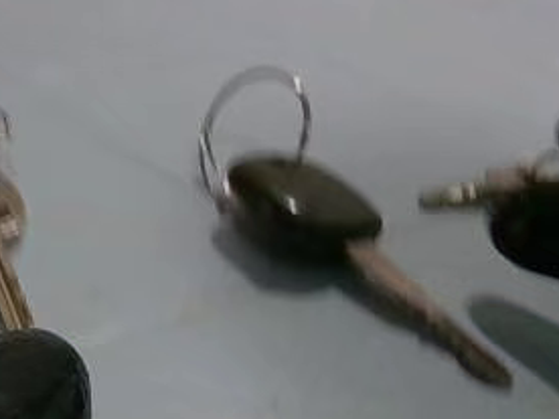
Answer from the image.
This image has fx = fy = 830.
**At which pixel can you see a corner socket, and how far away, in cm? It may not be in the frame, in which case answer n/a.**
n/a

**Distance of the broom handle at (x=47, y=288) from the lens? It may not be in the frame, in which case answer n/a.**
n/a

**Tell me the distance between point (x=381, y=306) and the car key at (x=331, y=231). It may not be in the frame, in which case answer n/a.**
2.1 centimetres.

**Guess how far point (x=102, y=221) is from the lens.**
18.8 centimetres.

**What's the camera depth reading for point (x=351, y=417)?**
14.8 centimetres.

